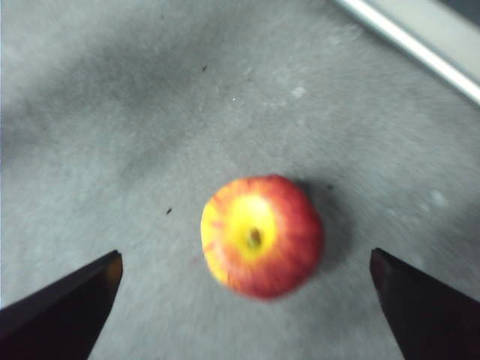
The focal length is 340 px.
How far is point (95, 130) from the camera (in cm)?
29.6
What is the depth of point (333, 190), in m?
0.238
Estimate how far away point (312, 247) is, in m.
0.178
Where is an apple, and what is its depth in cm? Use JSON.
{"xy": [262, 229], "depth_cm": 17.8}
